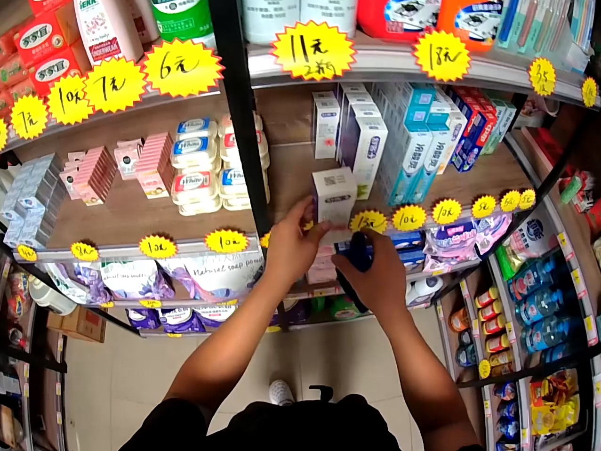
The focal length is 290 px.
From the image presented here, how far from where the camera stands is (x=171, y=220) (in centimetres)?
67.5

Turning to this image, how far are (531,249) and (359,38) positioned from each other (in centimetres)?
114.3

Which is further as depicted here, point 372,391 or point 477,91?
point 372,391

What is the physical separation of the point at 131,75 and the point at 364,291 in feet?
1.462

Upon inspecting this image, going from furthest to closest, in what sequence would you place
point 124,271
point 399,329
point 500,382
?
point 500,382, point 124,271, point 399,329

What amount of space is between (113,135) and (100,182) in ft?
0.481

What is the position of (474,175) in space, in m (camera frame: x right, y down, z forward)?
(0.545, -0.142, 0.770)

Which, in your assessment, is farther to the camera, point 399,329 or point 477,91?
point 477,91

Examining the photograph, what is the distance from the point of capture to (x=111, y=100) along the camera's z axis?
0.954 feet

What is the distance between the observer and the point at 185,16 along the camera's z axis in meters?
0.235

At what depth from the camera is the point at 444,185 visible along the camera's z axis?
2.519 ft

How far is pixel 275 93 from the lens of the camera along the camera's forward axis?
0.688m

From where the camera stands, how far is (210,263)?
32.62 inches

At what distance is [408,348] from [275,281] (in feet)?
0.761

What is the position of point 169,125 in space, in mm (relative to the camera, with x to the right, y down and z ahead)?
(-362, -273, 705)

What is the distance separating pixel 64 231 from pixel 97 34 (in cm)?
67.6

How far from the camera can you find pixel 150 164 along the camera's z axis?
0.644 m

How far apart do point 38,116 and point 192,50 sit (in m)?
0.272

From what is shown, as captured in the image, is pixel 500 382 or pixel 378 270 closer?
pixel 378 270

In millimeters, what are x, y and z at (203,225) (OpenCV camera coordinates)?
(-234, 3, 672)

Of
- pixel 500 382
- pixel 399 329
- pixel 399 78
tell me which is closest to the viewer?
pixel 399 329

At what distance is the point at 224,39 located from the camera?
0.857ft

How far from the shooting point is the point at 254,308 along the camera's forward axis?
0.393m
